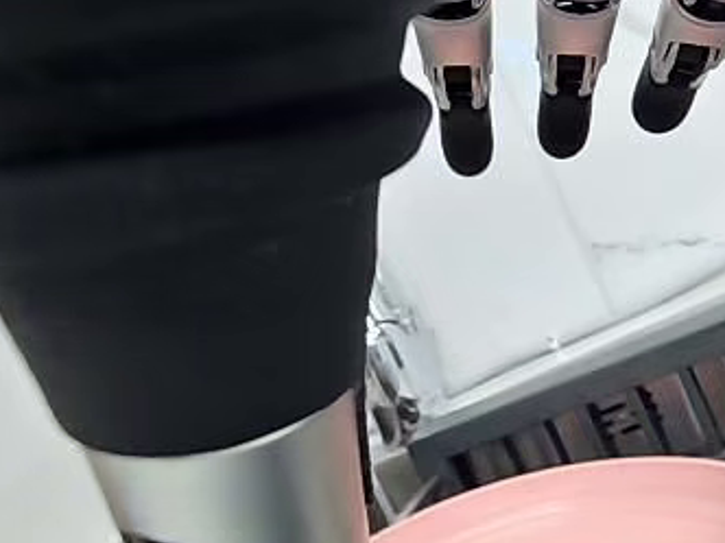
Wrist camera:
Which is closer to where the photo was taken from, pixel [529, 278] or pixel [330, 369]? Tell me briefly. From the camera's viewpoint, the closer of pixel [529, 278] and pixel [330, 369] is pixel [330, 369].
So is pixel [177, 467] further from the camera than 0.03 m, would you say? Yes
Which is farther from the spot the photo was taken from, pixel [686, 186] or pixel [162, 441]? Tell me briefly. Comparing pixel [162, 441] and pixel [686, 186], the more distant object is pixel [686, 186].
